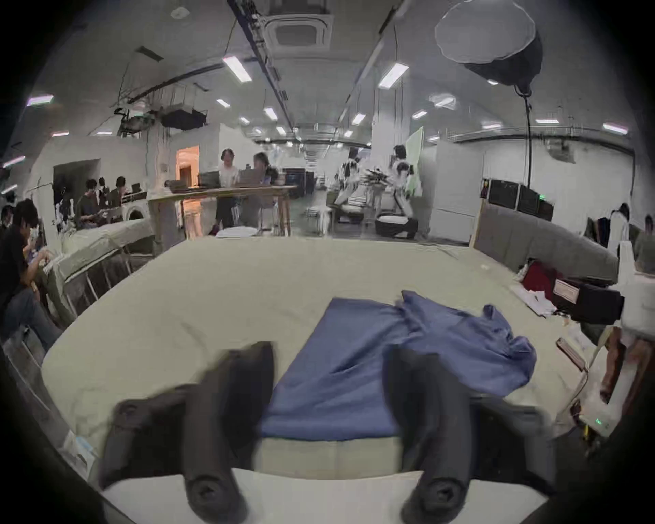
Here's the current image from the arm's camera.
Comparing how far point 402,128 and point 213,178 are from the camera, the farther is point 402,128.
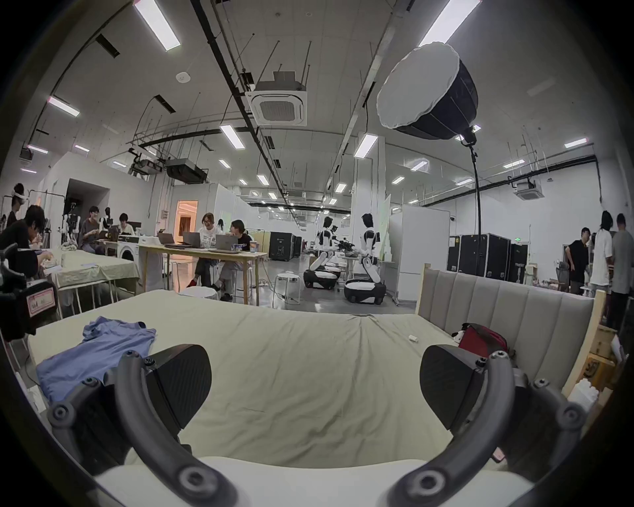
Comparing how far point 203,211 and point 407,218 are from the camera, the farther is point 203,211.
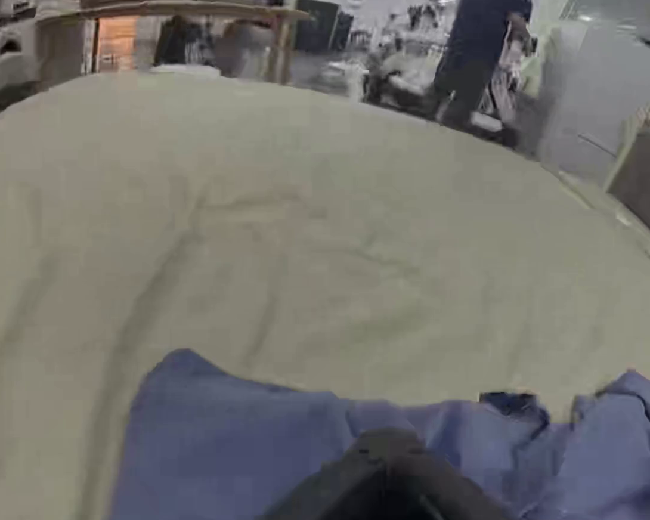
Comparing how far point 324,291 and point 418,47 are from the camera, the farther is point 418,47.
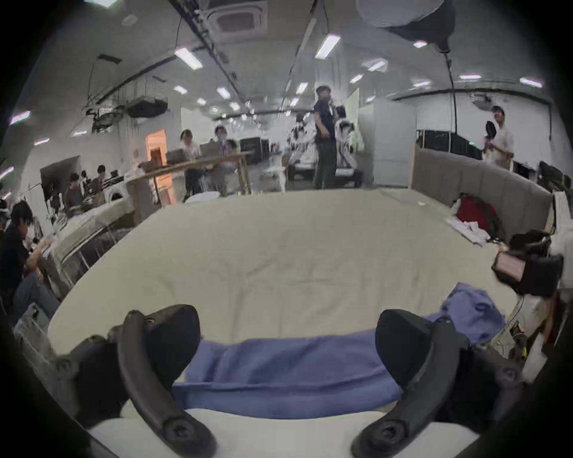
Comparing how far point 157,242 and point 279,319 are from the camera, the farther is point 157,242.
